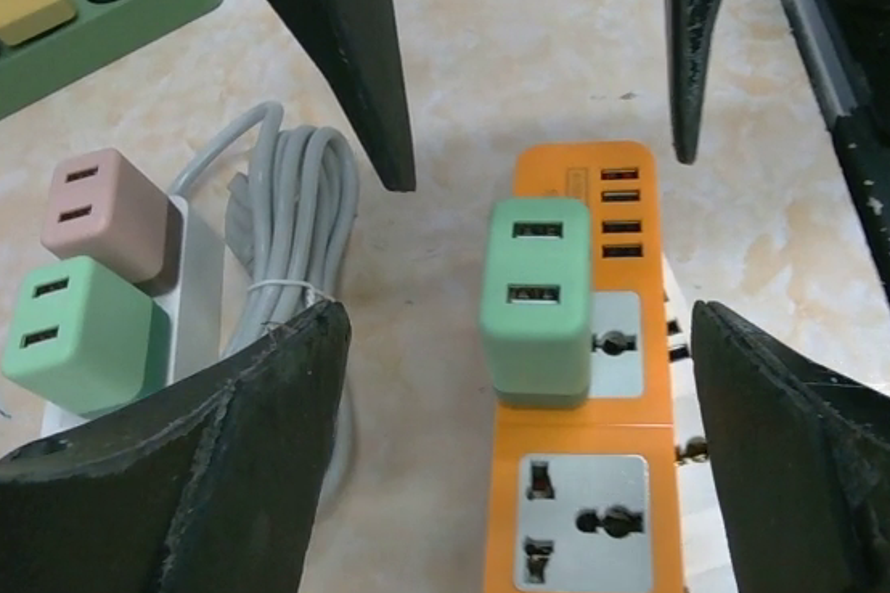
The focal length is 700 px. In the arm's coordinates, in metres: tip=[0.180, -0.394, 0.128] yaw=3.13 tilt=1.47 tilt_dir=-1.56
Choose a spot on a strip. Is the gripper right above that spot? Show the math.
Strip: pixel (580, 505)
Where the gripper would land: (525, 341)
Error right in the picture ≈ 0.005 m
Error up in the picture ≈ -0.027 m
Picture right, in the arm's axes = (cos(yaw), sin(yaw)) = (cos(3.13), sin(3.13)) = (-1.000, 0.012)
Picture up, in the arm's axes = (-sin(yaw), cos(yaw)) = (-0.012, -1.000)
Move = error right × picture right + error up × picture up = 0.005 × (-1.000, 0.012) + (-0.027) × (-0.012, -1.000) = (-0.005, 0.027) m
Target = tip + move = (0.180, -0.394) + (-0.005, 0.027) = (0.175, -0.367) m
Distance to move = √((-0.005)² + 0.027²) = 0.027 m
Lined up (within 0.02 m)? 0.027 ≥ 0.02, so no
